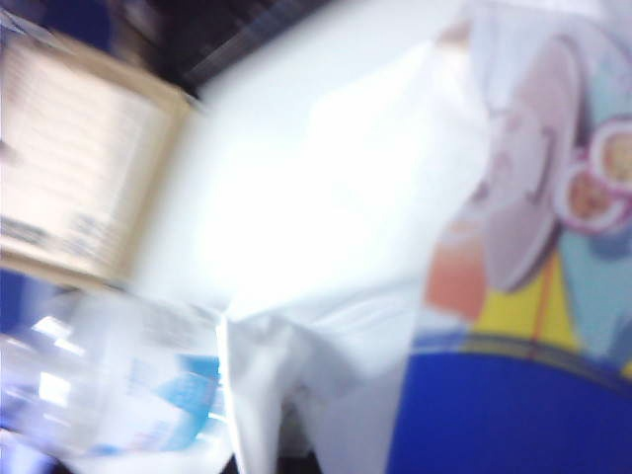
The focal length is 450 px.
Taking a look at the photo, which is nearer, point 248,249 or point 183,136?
point 248,249

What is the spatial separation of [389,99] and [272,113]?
10.3cm

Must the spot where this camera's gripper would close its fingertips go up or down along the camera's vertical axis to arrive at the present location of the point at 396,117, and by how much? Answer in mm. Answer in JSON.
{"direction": "up", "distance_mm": 92}

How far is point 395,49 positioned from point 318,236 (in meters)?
0.098

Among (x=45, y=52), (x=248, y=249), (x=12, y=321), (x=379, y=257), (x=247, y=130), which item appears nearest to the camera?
(x=379, y=257)

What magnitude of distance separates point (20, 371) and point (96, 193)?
204 millimetres

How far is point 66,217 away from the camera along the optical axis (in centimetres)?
38.2

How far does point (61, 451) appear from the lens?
218 mm

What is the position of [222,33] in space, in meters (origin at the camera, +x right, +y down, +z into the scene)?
(-0.070, -0.142, 0.317)

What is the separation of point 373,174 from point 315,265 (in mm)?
53

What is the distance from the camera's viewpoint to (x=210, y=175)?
0.338m

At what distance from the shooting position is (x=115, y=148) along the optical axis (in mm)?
381

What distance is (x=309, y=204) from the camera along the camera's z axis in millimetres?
239

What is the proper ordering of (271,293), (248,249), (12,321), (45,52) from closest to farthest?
(271,293)
(248,249)
(45,52)
(12,321)

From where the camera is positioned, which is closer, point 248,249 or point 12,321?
point 248,249

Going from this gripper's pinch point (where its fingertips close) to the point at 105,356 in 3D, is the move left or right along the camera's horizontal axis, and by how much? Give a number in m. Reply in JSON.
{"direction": "left", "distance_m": 0.096}

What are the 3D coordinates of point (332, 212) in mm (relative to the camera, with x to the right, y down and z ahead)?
(5, -11, 223)

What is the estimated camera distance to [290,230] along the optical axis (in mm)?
246

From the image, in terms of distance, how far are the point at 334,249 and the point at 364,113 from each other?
0.230 ft

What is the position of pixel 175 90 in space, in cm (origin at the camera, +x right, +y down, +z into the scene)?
(-12.4, -12.3, 38.1)

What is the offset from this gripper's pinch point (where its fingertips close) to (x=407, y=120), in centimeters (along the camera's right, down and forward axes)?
(4.8, -8.9, 10.9)

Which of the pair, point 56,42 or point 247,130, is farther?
point 56,42

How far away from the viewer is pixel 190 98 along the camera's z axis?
1.280 feet

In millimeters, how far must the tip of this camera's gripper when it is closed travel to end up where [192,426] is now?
167

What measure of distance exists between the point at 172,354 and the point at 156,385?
1.6cm

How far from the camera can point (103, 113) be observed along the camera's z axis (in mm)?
373

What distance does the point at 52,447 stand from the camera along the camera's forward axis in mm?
219
